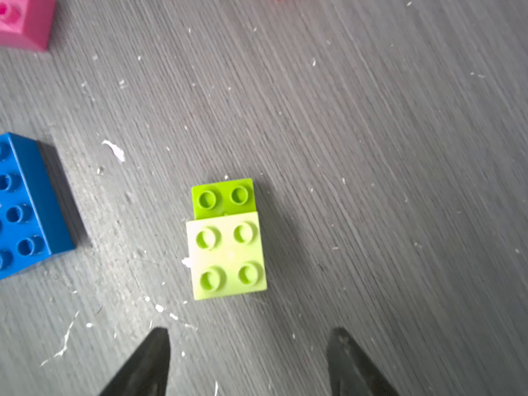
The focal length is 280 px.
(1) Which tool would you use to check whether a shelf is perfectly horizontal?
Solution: A spirit level
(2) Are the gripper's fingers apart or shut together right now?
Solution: The gripper is open, with a clear gap between its two fingers.
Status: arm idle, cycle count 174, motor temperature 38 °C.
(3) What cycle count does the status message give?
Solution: The cycle count is 174.
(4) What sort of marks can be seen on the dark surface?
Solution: The dark surface has a streaky grain with pale scratches and chips scattered over it.
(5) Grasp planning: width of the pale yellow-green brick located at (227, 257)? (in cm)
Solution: 3.0 cm
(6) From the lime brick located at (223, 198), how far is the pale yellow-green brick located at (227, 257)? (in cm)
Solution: 3.0 cm
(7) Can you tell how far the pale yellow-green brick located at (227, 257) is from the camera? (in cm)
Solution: 12.1 cm
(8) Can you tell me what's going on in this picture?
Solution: Several colourful toy building bricks, including green, blue and pink ones, sit on a worn dark surface, with two dark gripper fingertips at the bottom edge.
